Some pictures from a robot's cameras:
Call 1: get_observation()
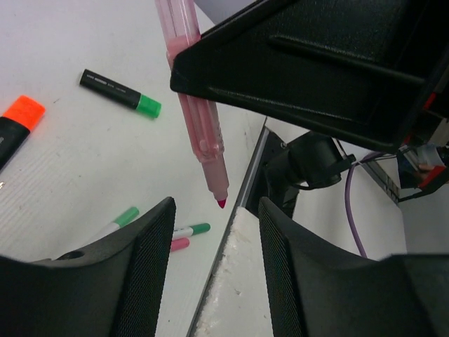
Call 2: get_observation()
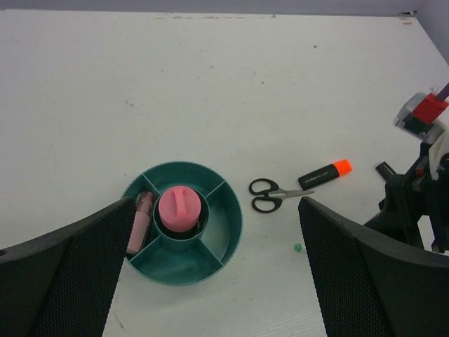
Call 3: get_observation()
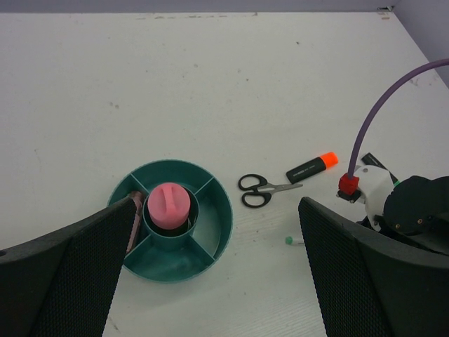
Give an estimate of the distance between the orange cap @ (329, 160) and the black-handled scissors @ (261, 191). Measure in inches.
The distance of the orange cap @ (329, 160) from the black-handled scissors @ (261, 191) is about 5.7 in.

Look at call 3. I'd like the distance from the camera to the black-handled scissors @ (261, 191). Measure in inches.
The distance between the camera and the black-handled scissors @ (261, 191) comes out to 18.2 in.

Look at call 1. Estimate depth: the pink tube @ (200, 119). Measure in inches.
The distance between the lens and the pink tube @ (200, 119) is 4.2 in.

